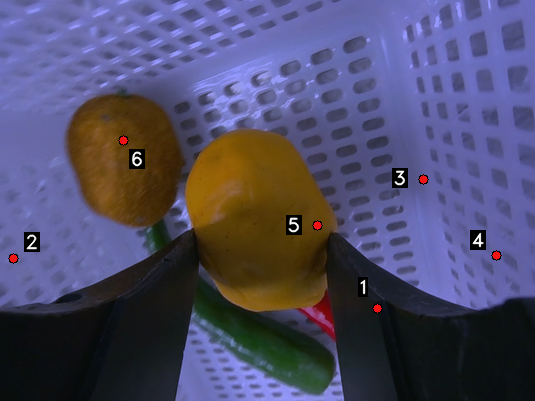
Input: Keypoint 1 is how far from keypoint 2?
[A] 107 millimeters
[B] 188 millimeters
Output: B
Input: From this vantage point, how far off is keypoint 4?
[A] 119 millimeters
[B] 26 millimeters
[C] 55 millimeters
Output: A
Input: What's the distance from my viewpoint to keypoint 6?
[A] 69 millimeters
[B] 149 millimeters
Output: B
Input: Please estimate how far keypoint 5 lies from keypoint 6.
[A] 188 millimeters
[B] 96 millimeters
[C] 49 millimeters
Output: B
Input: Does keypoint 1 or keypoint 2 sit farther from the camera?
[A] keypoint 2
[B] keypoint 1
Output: A
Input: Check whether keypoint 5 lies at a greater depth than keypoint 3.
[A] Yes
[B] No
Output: B
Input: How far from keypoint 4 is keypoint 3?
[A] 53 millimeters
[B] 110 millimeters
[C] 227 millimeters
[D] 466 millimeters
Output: A
